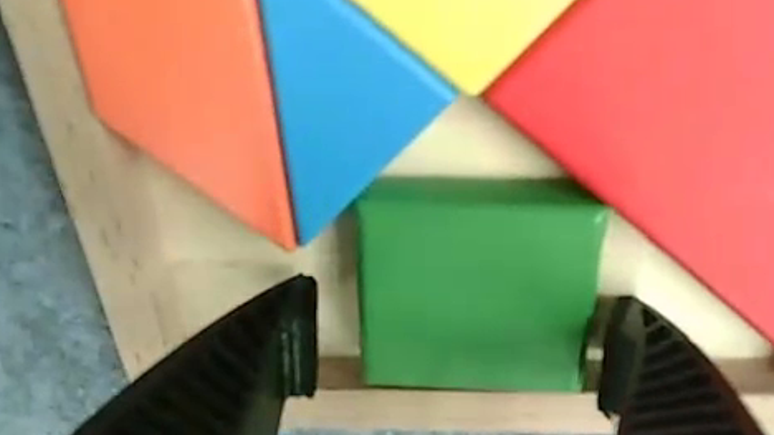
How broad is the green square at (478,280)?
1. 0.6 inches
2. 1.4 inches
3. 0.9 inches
2. 1.4 inches
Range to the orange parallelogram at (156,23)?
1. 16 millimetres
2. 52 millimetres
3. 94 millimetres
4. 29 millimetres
3. 94 millimetres
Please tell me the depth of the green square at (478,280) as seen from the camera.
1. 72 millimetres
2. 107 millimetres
2. 107 millimetres
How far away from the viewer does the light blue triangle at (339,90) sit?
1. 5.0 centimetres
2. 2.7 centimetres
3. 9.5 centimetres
3. 9.5 centimetres
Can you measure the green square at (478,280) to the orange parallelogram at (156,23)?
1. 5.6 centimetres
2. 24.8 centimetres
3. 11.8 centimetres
1. 5.6 centimetres
